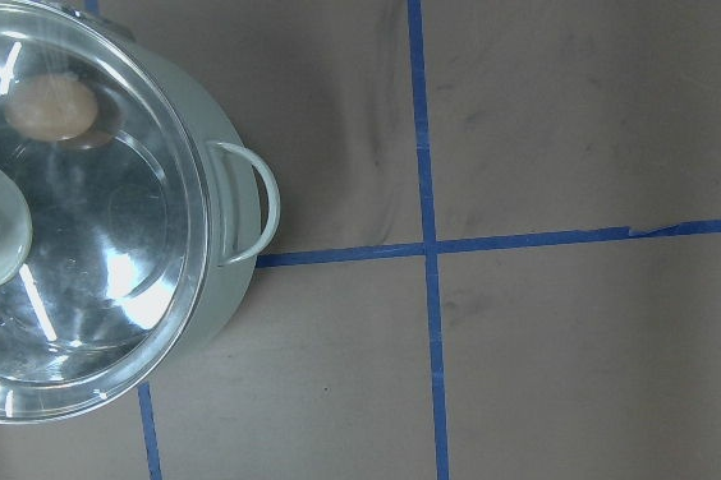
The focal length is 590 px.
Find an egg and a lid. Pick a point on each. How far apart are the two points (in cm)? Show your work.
Egg: at (50, 107), depth ≈ 38.4 cm
Lid: at (87, 213), depth ≈ 42.3 cm
Gap in the image plane ≈ 6.4 cm
Depth gap = 42.3 - 38.4 = 3.9 cm
Total distance = √(gap in the image plane² + depth gap²) = √(6.4² + 3.9²) = 7.5 cm
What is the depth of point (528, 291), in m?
0.466
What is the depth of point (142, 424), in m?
0.496
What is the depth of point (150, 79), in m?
0.323
